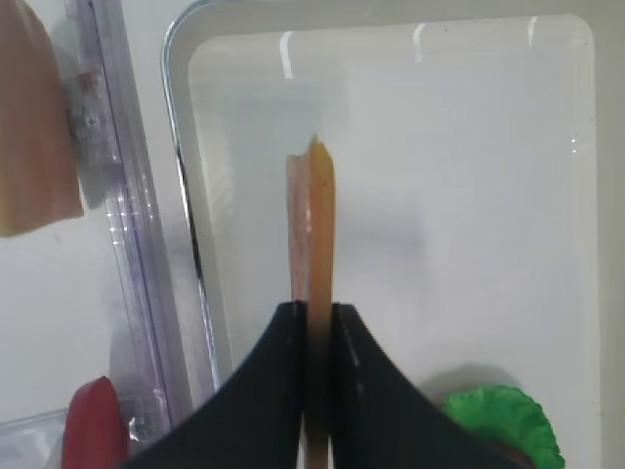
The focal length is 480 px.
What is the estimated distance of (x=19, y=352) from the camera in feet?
0.73

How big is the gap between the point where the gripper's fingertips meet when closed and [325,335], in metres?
0.02

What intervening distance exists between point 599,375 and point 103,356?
0.30 m

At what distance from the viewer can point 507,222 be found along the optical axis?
0.916 ft

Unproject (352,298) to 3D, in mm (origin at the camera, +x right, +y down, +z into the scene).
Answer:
(21, 46, 262)

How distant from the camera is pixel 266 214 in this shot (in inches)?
9.66

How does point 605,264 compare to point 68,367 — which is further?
point 605,264

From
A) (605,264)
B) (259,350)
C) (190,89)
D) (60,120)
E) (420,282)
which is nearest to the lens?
(259,350)

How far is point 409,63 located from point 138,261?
0.562 feet

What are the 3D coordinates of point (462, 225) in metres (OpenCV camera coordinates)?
(0.085, 0.007, 0.273)

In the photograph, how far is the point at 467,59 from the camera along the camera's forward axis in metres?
0.26

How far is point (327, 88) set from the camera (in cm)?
24.6

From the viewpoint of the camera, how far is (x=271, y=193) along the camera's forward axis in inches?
9.64

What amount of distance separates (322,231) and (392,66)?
0.18m

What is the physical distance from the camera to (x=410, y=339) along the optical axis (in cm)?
27.4

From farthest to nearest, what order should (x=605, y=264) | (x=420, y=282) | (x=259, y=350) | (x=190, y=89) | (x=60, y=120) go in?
(x=605, y=264) → (x=420, y=282) → (x=190, y=89) → (x=60, y=120) → (x=259, y=350)

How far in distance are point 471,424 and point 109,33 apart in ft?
0.88

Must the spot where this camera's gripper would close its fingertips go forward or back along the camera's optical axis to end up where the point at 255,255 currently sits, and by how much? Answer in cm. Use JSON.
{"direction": "forward", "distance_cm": 12.5}

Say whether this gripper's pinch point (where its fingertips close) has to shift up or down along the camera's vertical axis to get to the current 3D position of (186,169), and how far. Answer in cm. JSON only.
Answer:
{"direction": "up", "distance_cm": 4.9}

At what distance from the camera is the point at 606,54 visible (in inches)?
10.89

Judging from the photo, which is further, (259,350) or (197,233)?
(197,233)

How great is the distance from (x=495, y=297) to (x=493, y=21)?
156 mm

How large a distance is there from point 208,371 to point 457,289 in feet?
0.48

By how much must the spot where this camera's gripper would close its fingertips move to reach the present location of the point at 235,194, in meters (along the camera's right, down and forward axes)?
(-0.040, -0.037, 0.119)

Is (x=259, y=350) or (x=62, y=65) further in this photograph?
(x=62, y=65)

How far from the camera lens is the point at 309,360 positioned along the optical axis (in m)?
0.10

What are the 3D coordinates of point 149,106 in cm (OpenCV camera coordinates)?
(-7.6, -4.9, 22.2)
